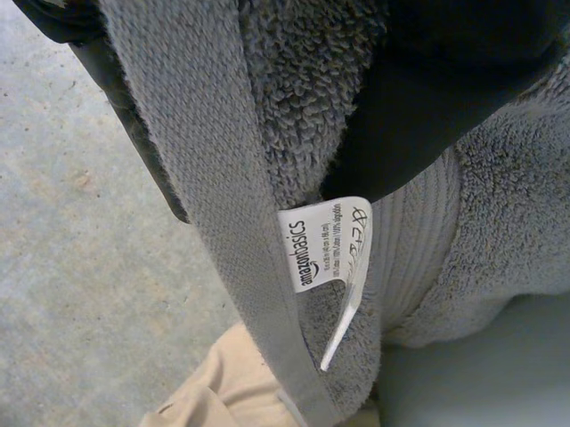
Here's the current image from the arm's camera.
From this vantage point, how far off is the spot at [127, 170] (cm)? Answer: 58.2
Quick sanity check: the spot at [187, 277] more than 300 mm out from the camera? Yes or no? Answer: Yes
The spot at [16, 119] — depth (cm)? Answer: 54.6
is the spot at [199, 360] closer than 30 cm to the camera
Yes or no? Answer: No
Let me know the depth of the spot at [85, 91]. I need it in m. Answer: 0.573
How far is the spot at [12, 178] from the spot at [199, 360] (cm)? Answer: 41.7
